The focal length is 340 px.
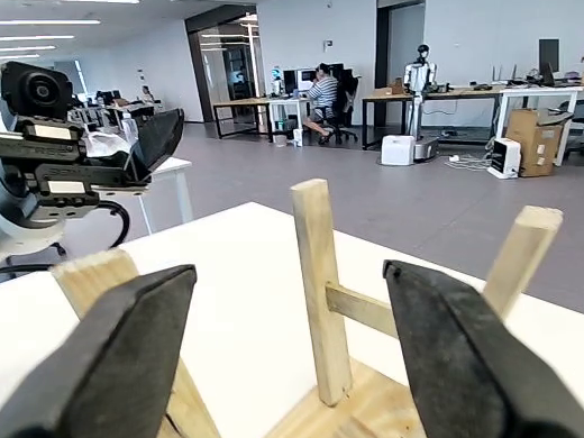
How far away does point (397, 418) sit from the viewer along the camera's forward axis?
27.9 cm

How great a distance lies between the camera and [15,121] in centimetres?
23.1

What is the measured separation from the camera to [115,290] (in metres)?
0.075

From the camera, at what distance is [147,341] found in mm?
72

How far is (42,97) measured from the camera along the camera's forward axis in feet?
0.808

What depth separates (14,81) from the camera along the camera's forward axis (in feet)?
0.768

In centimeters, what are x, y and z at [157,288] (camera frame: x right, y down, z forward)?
(-3.1, 1.6, 7.9)

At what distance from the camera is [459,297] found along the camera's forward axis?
0.225 ft

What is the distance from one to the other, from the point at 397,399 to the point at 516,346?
28.2 cm

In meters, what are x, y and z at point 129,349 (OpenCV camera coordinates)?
(-0.031, 0.025, 0.066)

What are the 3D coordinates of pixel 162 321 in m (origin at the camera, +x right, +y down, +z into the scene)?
(-0.030, 0.024, 0.079)

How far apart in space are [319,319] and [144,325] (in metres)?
0.206

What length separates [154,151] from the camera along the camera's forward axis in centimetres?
26.0

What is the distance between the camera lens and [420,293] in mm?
78

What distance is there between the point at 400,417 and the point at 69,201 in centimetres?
31.1

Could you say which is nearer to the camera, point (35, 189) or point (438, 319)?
point (438, 319)

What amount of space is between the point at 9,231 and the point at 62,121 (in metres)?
0.092
